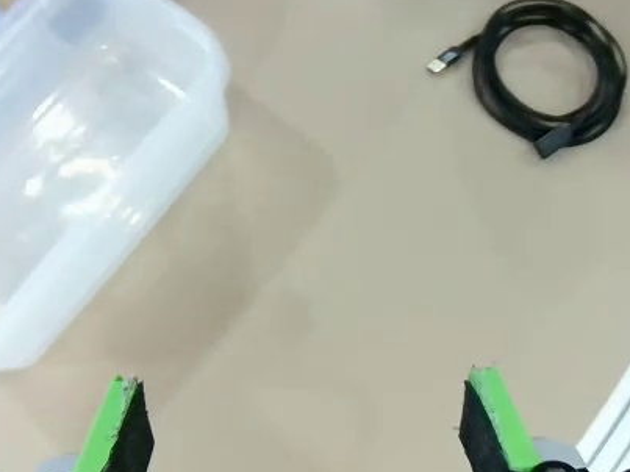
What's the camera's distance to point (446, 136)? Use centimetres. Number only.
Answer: 46.8
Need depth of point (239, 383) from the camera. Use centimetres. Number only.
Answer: 43.1
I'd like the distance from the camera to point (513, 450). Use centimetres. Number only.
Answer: 10.5
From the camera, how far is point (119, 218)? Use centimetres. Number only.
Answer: 38.5
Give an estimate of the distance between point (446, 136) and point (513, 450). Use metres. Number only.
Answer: 0.392
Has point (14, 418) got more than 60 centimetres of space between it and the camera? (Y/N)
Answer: N
